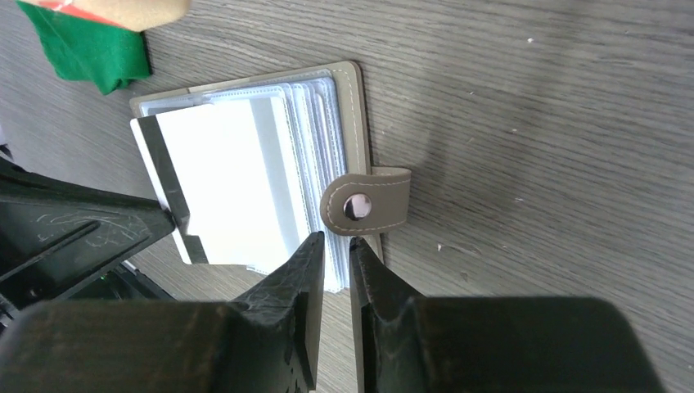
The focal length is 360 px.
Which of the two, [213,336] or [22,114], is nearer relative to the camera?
[213,336]

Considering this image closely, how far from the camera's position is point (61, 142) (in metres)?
0.322

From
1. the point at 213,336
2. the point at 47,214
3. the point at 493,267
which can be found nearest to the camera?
the point at 213,336

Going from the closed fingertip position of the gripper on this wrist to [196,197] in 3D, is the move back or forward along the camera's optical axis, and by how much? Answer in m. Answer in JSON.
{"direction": "forward", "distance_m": 0.038}

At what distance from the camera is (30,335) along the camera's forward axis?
3.2cm

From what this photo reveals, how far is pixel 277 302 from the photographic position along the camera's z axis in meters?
0.078

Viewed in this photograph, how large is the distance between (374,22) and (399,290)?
9.1cm

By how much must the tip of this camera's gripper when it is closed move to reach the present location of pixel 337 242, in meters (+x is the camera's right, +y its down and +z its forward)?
(0.001, 0.001, 0.008)

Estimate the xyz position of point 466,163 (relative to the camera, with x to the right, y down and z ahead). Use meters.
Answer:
(0.043, -0.013, 0.123)

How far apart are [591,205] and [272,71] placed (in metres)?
0.131

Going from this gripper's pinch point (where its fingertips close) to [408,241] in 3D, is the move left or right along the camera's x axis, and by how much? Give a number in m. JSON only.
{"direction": "right", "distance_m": 0.031}

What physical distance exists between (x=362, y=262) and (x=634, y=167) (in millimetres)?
81

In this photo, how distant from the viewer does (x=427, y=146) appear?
12.9cm

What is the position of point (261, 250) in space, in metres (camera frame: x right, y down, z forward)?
(-0.042, 0.026, 0.184)

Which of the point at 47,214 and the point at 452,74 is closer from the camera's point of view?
the point at 452,74

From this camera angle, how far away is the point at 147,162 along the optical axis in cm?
18.9

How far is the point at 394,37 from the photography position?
0.121m

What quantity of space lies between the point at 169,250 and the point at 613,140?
0.949 ft

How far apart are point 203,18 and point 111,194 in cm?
10.5

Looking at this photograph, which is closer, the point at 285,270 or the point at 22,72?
the point at 285,270

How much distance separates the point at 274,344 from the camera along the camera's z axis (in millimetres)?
48

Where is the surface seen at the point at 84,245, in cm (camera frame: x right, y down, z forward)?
(-13.4, 2.3, 18.1)

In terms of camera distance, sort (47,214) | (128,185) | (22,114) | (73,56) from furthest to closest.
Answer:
(22,114) > (128,185) > (73,56) > (47,214)

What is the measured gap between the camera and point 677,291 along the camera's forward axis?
0.103 meters

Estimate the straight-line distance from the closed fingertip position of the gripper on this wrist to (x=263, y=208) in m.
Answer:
0.043

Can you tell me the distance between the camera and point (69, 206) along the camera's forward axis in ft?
0.570

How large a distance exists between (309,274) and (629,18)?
0.105 metres
